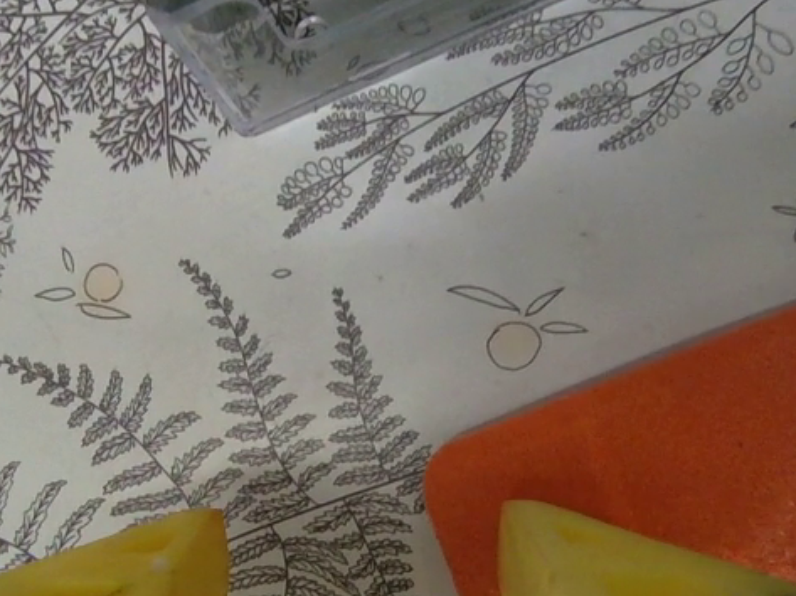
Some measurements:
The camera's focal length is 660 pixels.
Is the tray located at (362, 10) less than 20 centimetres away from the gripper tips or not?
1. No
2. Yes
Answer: 2. Yes
